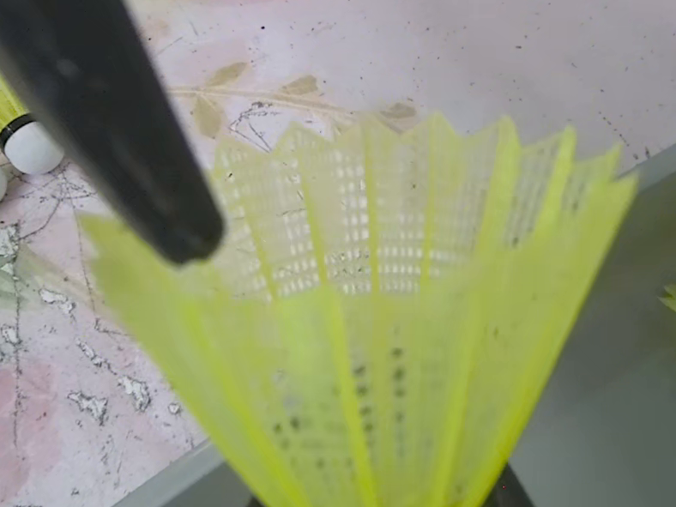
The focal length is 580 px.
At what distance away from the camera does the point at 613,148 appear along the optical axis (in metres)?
0.256

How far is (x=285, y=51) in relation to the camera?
32.3 centimetres

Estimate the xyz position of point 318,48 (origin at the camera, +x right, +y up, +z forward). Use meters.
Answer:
(-0.010, 0.111, 0.320)

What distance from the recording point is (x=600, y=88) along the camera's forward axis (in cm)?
28.0

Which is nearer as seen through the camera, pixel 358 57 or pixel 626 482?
pixel 626 482

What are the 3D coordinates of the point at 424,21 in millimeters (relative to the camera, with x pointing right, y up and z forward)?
(51, 126, 316)

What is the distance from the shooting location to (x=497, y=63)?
11.67 inches

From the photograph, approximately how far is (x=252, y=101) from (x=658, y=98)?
0.696ft

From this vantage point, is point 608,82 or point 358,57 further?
point 358,57

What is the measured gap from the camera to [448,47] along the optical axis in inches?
12.03

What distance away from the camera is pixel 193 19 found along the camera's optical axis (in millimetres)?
345

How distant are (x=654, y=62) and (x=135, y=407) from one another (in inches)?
11.52

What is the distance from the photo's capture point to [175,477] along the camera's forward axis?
17.9 centimetres

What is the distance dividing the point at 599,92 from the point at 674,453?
0.159 metres

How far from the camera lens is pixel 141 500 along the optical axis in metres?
0.179

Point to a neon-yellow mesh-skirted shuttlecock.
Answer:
(364,341)

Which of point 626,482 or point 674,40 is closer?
point 626,482

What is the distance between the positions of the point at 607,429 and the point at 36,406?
23.2 cm
